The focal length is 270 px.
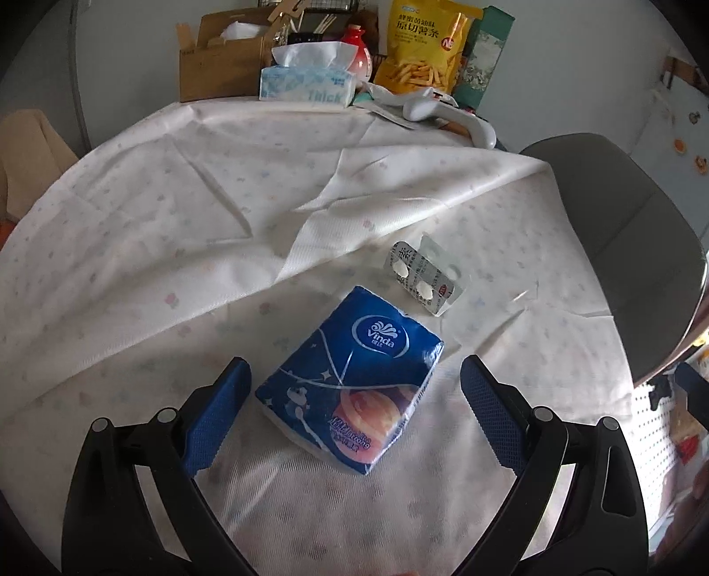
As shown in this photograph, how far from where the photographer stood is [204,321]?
125mm

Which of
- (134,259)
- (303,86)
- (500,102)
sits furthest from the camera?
(500,102)

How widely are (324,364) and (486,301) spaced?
0.12 metres

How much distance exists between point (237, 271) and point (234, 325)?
0.03 metres

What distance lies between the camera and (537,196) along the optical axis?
304 mm

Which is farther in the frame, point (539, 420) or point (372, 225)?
point (372, 225)

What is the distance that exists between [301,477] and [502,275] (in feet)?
0.61

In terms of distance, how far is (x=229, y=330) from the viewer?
0.12 m

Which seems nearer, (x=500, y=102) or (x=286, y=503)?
(x=286, y=503)

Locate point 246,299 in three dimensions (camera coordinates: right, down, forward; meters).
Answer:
(-0.057, 0.008, 0.137)

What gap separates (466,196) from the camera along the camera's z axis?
229mm

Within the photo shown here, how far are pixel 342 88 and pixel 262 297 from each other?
33.3cm

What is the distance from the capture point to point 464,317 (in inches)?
6.13

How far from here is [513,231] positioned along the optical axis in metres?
0.23

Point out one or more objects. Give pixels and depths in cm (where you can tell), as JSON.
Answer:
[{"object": "tissue box", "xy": [308, 82], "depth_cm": 30.7}, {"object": "yellow snack bag", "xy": [426, 44]}, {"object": "grey bin", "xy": [621, 231]}, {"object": "cardboard box", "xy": [217, 67]}, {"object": "white tablecloth", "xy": [222, 231], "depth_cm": 16.2}, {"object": "red bottle", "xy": [359, 56]}]

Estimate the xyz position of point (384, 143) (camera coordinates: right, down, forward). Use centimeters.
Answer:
(3.4, -16.0, 28.1)

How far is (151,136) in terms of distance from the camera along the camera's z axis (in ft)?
0.78

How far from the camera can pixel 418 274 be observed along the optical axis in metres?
0.14
